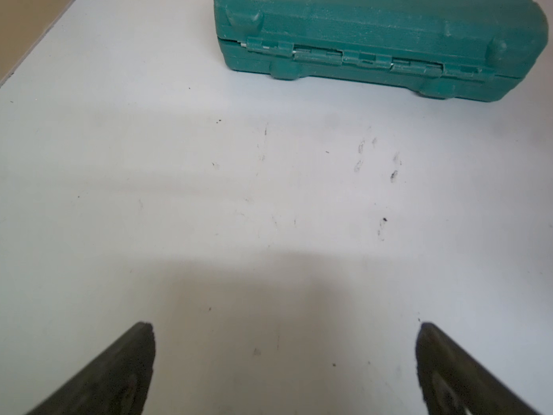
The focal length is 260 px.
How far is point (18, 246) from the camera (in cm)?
15.2
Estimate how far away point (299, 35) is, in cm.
19.2
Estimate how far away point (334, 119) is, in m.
0.203
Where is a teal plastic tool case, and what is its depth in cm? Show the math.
Position in the image: (435, 24)
Endpoints: (216, 25), (546, 25)
Size in pixels = 546 - 216 = 330 px
Actual size: about 22.6 cm
Depth = focal length * actual size / size in pixels = 260 * 22.6 / 330 = 17.8 cm
